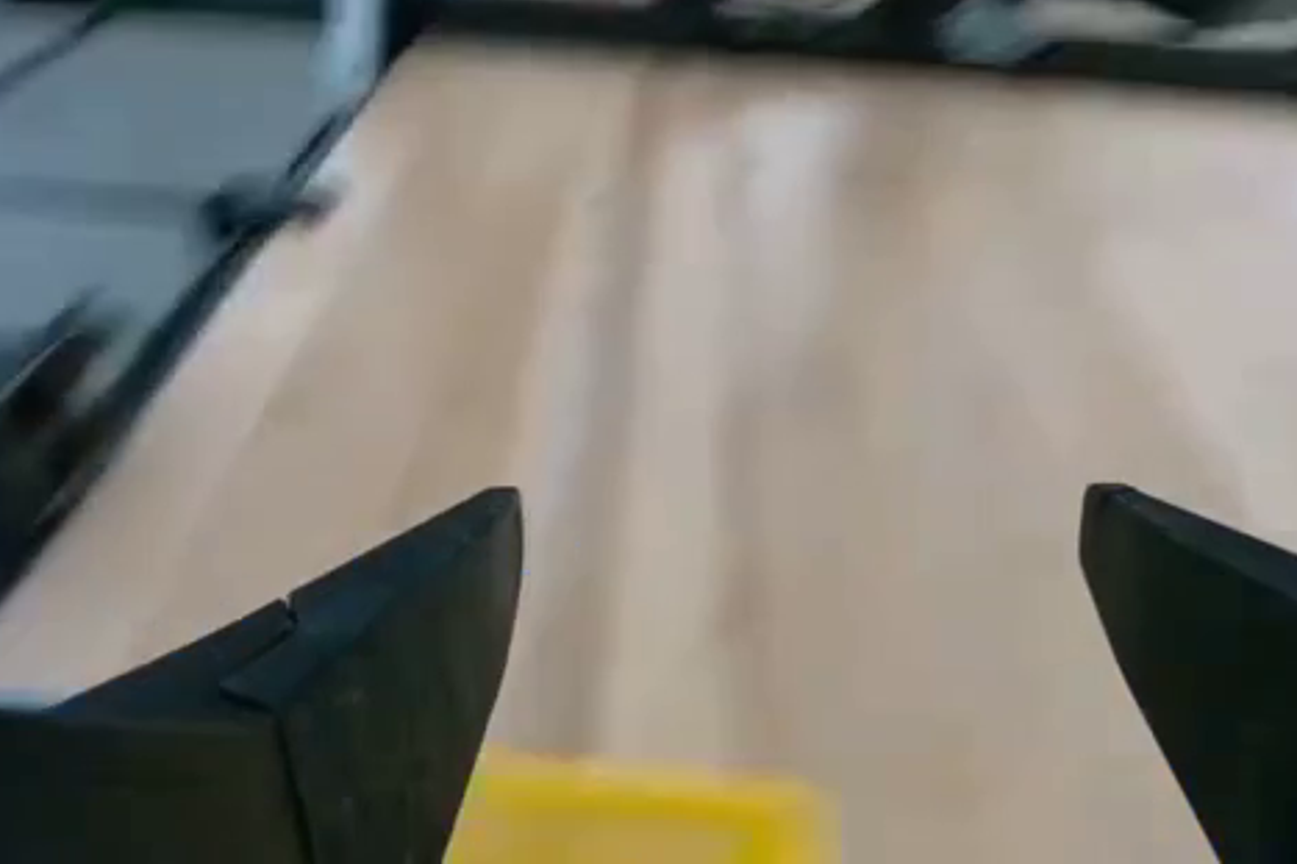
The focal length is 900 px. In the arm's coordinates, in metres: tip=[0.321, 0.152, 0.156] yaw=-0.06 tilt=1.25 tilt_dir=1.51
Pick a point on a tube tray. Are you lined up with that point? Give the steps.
Tube tray: at (626, 818)
Spot straight below the gripper: below the image
Gap right in the image ≈ -0.028 m
Gap up in the image ≈ 0.018 m
Image right, in the arm's axes = (cos(yaw), sin(yaw)) = (cos(-0.06), sin(-0.06)) = (0.998, -0.060)
Image up, in the arm's axes = (-sin(yaw), cos(yaw)) = (0.060, 0.998)
Move = gap right × image right + gap up × image up = -0.028 × (0.998, -0.060) + 0.018 × (0.060, 0.998) = (-0.027, 0.020) m
Goal = tip + move = (0.321, 0.152) + (-0.027, 0.020) = (0.294, 0.172) m
Distance to move = √((-0.027)² + 0.020²) = 0.034 m
Lined up (within 0.02 m)? 0.034 ≥ 0.02, so no
